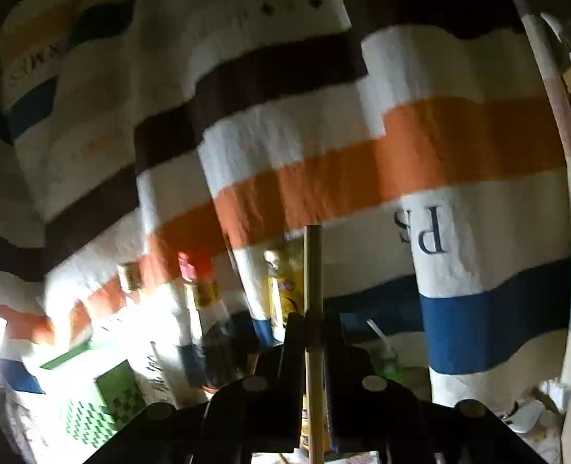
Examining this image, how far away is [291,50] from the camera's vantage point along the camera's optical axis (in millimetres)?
286

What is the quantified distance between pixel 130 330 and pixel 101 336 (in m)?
0.18

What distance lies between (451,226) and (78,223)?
44.6cm

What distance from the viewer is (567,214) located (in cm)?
17.9

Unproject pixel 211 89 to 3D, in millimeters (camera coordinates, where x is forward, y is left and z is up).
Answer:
(300, 79, 149)

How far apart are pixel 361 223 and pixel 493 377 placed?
0.19m

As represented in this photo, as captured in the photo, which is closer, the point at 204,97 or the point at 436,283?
the point at 436,283

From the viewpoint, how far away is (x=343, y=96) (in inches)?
11.47

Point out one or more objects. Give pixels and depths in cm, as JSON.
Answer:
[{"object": "striped curtain", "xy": [363, 150], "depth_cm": 29.5}, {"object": "green checked box", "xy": [101, 402], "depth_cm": 30.3}]

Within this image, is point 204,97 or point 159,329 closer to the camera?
point 204,97

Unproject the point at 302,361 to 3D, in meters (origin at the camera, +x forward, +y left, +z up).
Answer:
(0.093, -0.005, -0.040)

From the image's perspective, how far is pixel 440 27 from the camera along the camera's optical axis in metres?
0.19

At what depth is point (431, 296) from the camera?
206 millimetres

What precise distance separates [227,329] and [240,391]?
270 mm

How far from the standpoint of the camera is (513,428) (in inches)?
8.34

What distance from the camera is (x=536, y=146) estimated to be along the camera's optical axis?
185 millimetres

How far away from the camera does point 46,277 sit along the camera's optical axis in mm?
378
